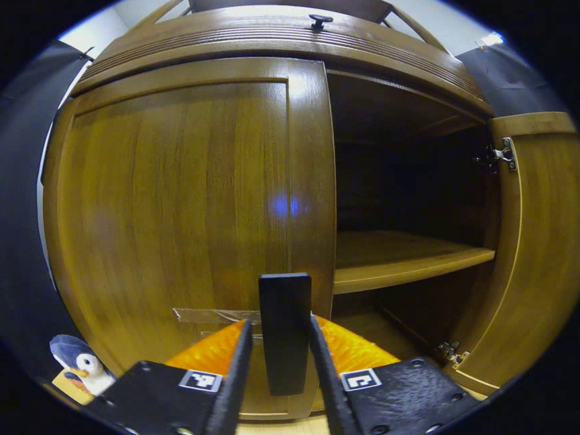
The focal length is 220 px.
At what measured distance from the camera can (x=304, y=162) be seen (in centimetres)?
13.6

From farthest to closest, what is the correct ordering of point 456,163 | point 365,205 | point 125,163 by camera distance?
point 365,205
point 456,163
point 125,163

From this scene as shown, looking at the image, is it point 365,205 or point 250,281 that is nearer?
point 250,281

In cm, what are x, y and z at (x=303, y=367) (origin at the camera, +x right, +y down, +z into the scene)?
(1.1, 12.6, 12.2)

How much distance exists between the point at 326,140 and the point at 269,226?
0.077m

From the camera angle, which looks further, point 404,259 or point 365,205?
point 365,205

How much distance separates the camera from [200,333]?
138mm

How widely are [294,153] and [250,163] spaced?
0.029 metres

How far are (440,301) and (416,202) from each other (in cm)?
22.9

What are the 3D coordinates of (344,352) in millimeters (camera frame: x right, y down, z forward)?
(27, 74, 82)

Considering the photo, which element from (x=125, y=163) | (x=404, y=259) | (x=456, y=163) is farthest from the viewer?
(x=456, y=163)

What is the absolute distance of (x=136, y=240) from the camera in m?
0.125

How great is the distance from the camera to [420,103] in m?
0.183

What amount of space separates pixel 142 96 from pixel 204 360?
0.206 metres

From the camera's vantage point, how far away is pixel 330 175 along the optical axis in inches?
5.46

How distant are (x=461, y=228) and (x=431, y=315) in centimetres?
19.8

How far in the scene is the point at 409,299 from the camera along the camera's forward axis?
0.395 meters

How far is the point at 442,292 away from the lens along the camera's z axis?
29.1 centimetres

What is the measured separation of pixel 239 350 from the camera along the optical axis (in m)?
0.089

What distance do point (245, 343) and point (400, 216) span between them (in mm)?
454

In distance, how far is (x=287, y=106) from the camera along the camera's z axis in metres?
0.132

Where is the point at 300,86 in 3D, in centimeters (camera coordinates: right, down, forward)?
(0.9, -11.0, 13.1)
